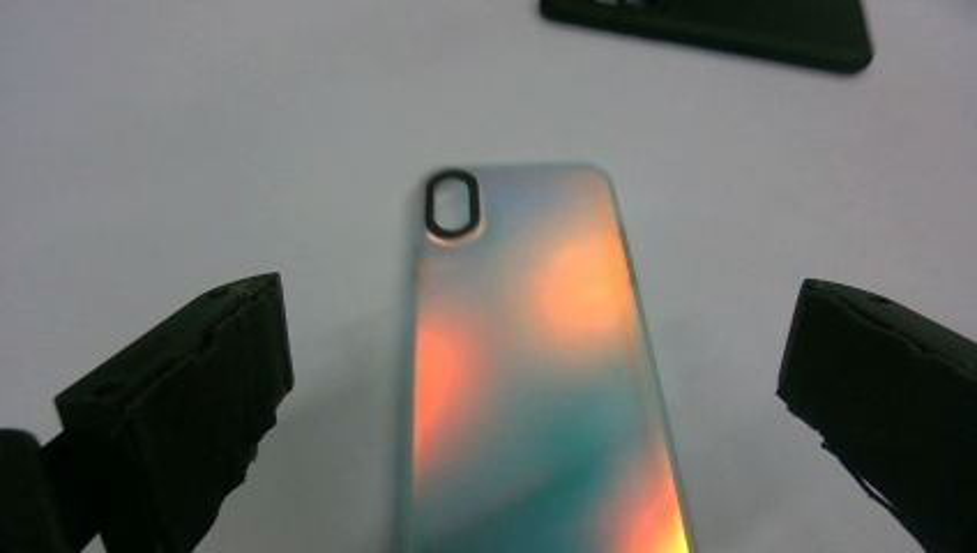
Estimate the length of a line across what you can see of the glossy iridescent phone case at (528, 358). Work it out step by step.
Physical span ≈ 7.9 cm
Edges: (404, 358), (650, 358)
Span in pixels = 650 - 404 = 246 px
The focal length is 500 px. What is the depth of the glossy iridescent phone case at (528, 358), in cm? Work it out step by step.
Depth = focal length * physical span / span in pixels = 500 * 7.9 / 246 = 16.1 cm
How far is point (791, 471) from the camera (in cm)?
14.5
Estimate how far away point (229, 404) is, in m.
0.073
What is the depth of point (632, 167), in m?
0.206
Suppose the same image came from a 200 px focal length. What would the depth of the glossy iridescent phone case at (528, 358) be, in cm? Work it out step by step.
Depth = focal length * physical span / span in pixels = 200 * 7.9 / 246 = 6.4 cm
